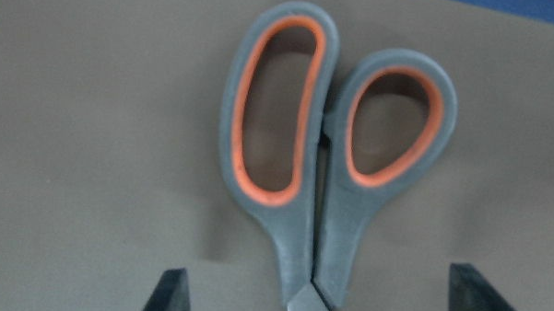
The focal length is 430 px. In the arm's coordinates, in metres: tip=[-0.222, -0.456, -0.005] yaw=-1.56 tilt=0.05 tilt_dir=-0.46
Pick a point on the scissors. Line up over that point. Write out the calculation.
Scissors: pixel (313, 278)
Spot straight below the gripper: (315, 277)
Gap right in the picture ≈ -0.001 m
Gap up in the picture ≈ 0.000 m
Picture right, in the arm's axes = (cos(yaw), sin(yaw)) = (cos(-1.56), sin(-1.56)) = (0.011, -1.000)
Picture up, in the arm's axes = (-sin(yaw), cos(yaw)) = (1.000, 0.011)
Move = gap right * picture right + gap up * picture up = -0.001 * (0.011, -1.000) + 0.000 * (1.000, 0.011) = (0.000, 0.001) m
Target = tip + move = (-0.222, -0.456) + (0.000, 0.001) = (-0.222, -0.455) m
Distance to move = sqrt(0.000^2 + 0.001^2) = 0.001 m
Lined up already (within 0.02 m)? 0.001 < 0.02, so yes
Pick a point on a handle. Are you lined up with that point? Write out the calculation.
Handle: pixel (285, 212)
Spot straight below the gripper: (315, 277)
Gap right in the picture ≈ -0.011 m
Gap up in the picture ≈ 0.027 m
Picture right, in the arm's axes = (cos(yaw), sin(yaw)) = (cos(-1.56), sin(-1.56)) = (0.011, -1.000)
Picture up, in the arm's axes = (-sin(yaw), cos(yaw)) = (1.000, 0.011)
Move = gap right * picture right + gap up * picture up = -0.011 * (0.011, -1.000) + 0.027 * (1.000, 0.011) = (0.027, 0.011) m
Target = tip + move = (-0.222, -0.456) + (0.027, 0.011) = (-0.195, -0.445) m
Distance to move = sqrt(0.027^2 + 0.011^2) = 0.029 m
Lined up (within 0.02 m)? 0.029 >= 0.02, so no
